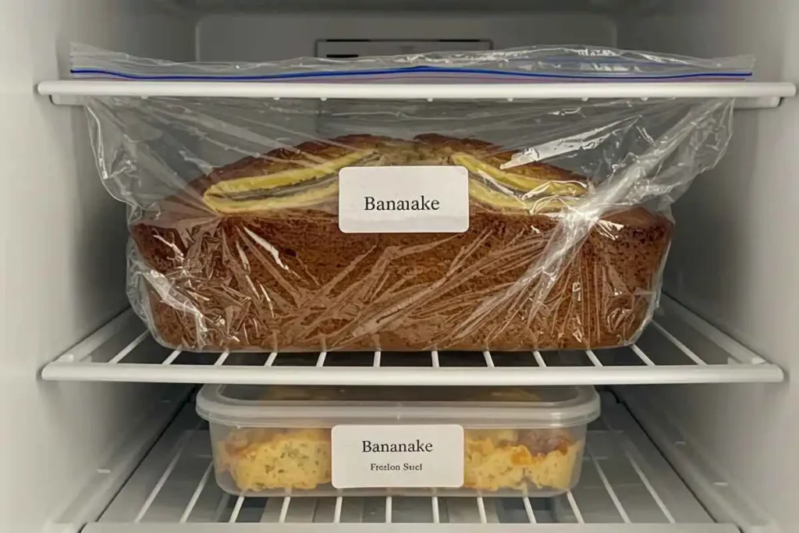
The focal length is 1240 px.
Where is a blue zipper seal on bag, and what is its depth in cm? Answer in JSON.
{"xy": [405, 69], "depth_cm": 50.2}
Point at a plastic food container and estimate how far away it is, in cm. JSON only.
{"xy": [398, 439], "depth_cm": 51.9}
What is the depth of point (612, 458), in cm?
60.5
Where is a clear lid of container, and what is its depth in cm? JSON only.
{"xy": [398, 404], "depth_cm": 53.9}
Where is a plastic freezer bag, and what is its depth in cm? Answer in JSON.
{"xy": [413, 271], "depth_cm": 51.0}
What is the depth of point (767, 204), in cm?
51.1
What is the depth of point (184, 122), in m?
0.528
